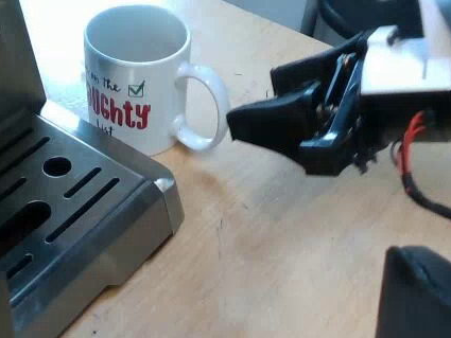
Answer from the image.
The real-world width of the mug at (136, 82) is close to 0.101 m.
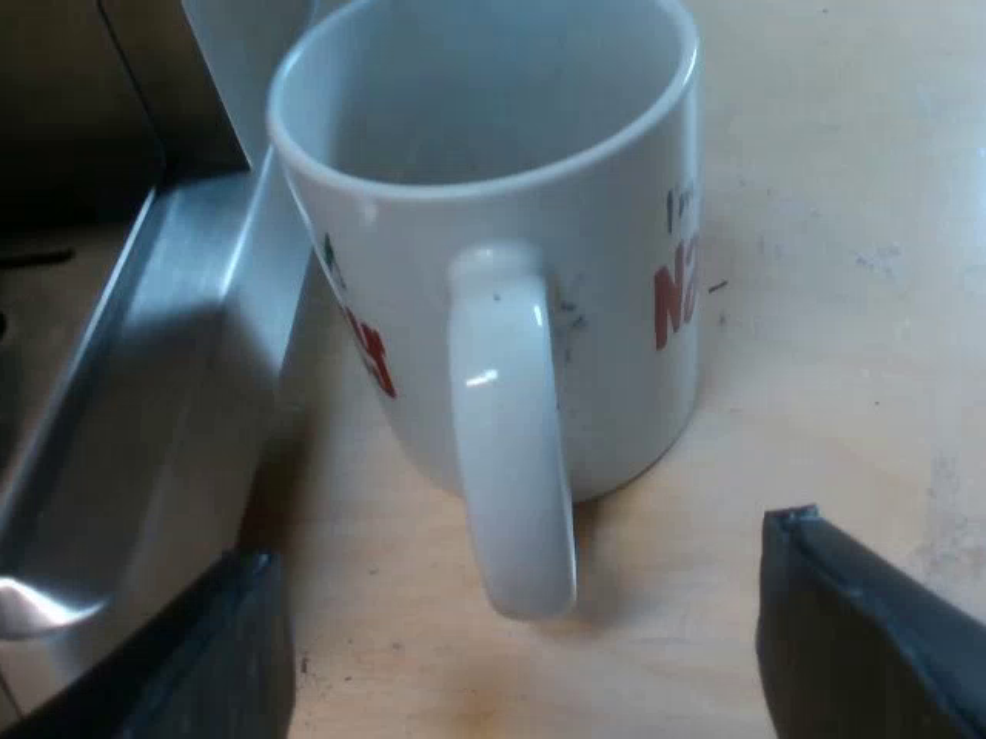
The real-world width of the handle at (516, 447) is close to 0.017 m.
